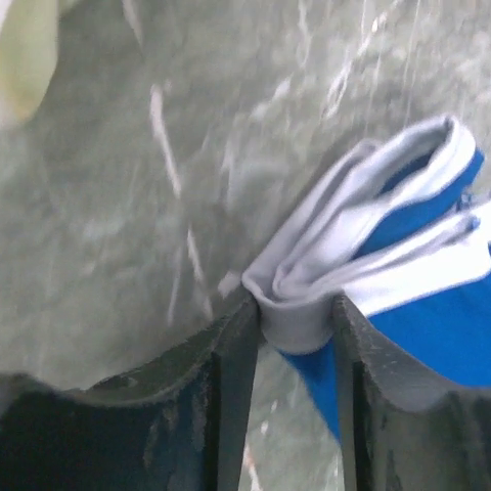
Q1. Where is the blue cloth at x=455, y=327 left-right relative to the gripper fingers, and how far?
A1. About 6.8 cm to the right, I think.

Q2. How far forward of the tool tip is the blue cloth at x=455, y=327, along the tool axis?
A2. 1.3 cm in the pointing direction.

